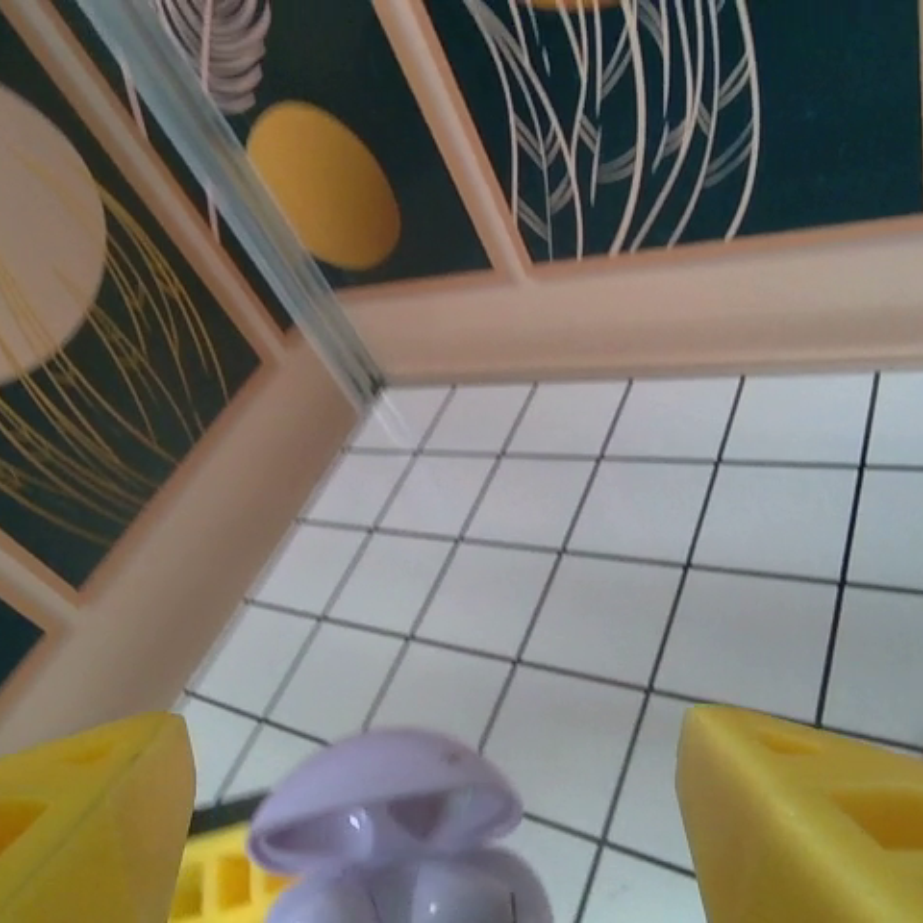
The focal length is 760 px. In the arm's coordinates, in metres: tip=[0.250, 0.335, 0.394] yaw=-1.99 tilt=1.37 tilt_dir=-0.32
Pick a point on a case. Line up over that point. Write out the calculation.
Case: at (402, 847)
Where the gripper would land: below the image
Error right in the image: about -0.022 m
Error up in the image: about 0.005 m
Image right, in the arm's axes = (cos(yaw), sin(yaw)) = (cos(-1.99), sin(-1.99)) = (-0.407, -0.913)
Image up, in the arm's axes = (-sin(yaw), cos(yaw)) = (0.913, -0.407)
Move = error right * image right + error up * image up = -0.022 * (-0.407, -0.913) + 0.005 * (0.913, -0.407) = (0.014, 0.018) m
Target = tip + move = (0.250, 0.335) + (0.014, 0.018) = (0.264, 0.353) m
Distance to move = sqrt(0.014^2 + 0.018^2) = 0.023 m
Lined up already (within 0.02 m)? 0.023 >= 0.02, so no
